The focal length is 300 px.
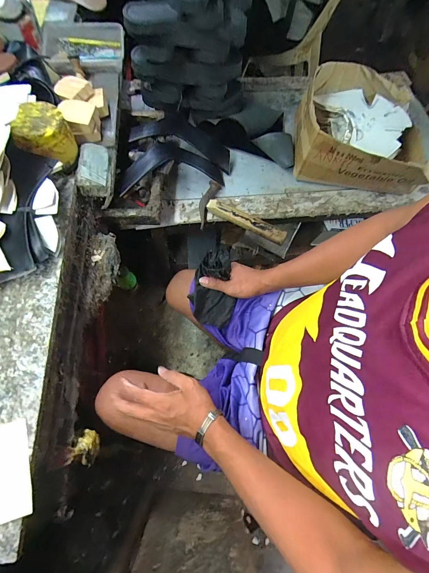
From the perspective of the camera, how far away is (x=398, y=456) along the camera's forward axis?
20.5cm

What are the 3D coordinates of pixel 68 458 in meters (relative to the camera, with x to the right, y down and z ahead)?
(-0.239, 0.280, 0.487)

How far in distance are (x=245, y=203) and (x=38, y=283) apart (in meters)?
0.513

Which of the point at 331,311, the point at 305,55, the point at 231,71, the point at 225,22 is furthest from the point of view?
the point at 305,55

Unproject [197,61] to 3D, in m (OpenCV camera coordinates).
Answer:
(-0.040, -0.521, 0.693)

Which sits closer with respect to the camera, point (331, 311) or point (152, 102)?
point (331, 311)

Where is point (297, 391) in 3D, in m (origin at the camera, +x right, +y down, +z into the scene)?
(0.101, 0.127, 0.361)

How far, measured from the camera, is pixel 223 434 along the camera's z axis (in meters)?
0.441

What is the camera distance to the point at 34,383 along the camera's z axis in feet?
1.433

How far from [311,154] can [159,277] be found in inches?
25.32

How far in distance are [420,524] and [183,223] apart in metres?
0.673

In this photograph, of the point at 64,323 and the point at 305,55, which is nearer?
the point at 64,323

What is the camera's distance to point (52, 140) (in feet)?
1.687

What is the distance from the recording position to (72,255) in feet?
1.814

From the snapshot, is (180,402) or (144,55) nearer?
(180,402)

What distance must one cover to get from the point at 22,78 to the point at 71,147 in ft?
0.566

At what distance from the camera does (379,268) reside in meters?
0.306

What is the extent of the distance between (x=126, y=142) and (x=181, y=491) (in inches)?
39.78

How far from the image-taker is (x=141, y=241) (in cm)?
97.1

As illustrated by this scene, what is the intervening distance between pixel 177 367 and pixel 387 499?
3.056ft

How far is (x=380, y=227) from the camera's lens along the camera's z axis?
0.456 meters

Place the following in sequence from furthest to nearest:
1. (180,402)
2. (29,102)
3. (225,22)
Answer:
(225,22) > (29,102) > (180,402)

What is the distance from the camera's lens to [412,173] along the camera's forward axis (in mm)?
688
